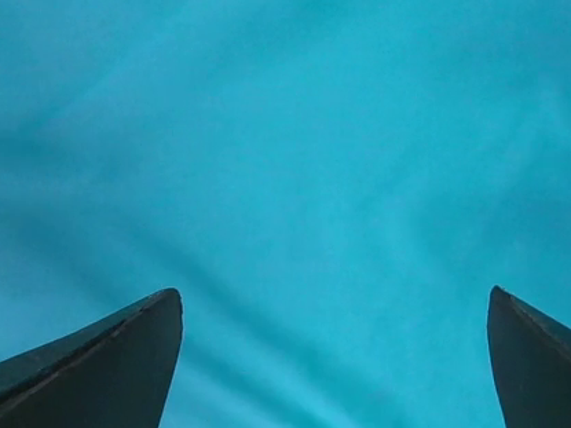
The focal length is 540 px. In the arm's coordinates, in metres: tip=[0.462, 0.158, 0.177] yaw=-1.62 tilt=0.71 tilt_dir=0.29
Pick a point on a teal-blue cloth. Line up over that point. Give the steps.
Teal-blue cloth: at (337, 130)
Spot straight below the gripper: (424, 210)
Gap right in the picture: about -0.048 m
Gap up in the picture: about 0.043 m
Picture right, in the arm's axes = (cos(yaw), sin(yaw)) = (cos(-1.62), sin(-1.62)) = (-0.049, -0.999)
Picture up, in the arm's axes = (-sin(yaw), cos(yaw)) = (0.999, -0.049)
Move = gap right * picture right + gap up * picture up = -0.048 * (-0.049, -0.999) + 0.043 * (0.999, -0.049) = (0.045, 0.046) m
Target = tip + move = (0.462, 0.158) + (0.045, 0.046) = (0.507, 0.204) m
Distance to move = sqrt(0.045^2 + 0.046^2) = 0.064 m
Lined up to begin with (within 0.02 m)? 0.064 >= 0.02, so no
